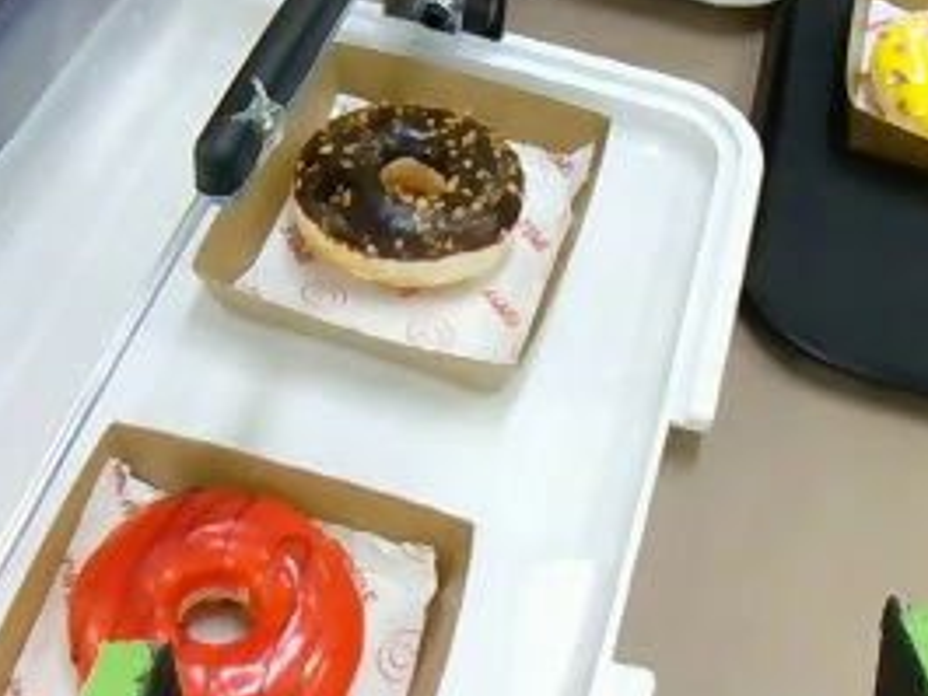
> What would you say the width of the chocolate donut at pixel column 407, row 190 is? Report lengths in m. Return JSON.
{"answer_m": 0.092}
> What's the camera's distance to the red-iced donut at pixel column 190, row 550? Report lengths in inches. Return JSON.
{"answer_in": 15.2}
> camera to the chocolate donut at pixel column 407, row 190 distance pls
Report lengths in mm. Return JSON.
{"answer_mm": 508}
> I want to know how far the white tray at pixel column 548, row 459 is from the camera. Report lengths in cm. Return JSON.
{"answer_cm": 46.0}
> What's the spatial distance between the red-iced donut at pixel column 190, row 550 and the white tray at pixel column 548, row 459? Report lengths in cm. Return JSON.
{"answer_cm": 14.0}
